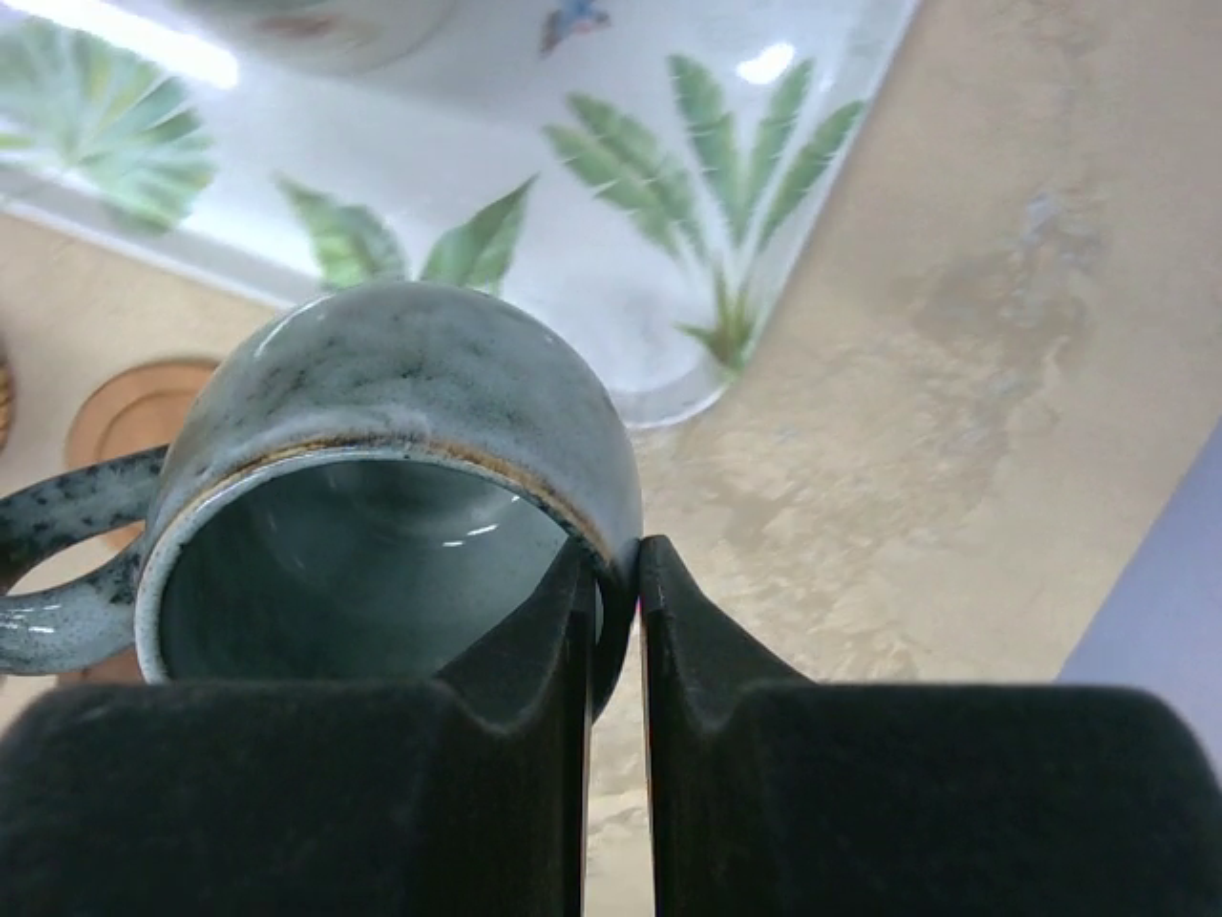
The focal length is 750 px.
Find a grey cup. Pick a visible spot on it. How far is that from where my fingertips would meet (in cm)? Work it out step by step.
Where the fingertips would meet: pixel (618, 548), depth ~ 15.0 cm
Grey cup: pixel (375, 478), depth ~ 19.1 cm
Ahead = object depth - fingertip depth = 19.1 - 15.0 = 4.1 cm
Right of the fingertips ~ -6.2 cm
Down from the fingertips ~ -1.3 cm
Straight-line distance = sqrt(ahead**2 + right**2 + down**2) = sqrt(4.1**2 + (-6.2)**2 + (-1.3)**2) = 7.5 cm
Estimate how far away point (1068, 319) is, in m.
0.338
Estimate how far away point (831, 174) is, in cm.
27.9
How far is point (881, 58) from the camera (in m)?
0.270
